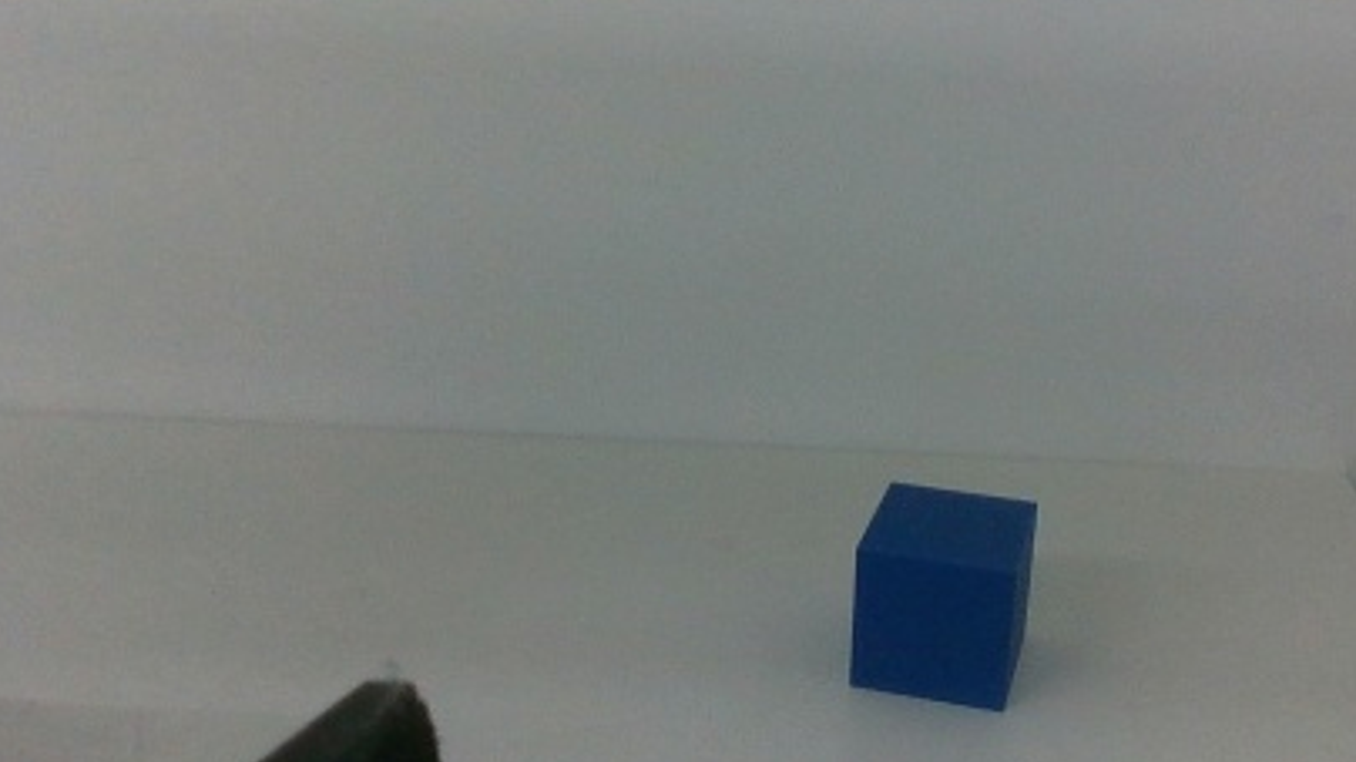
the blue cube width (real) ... 0.052 metres
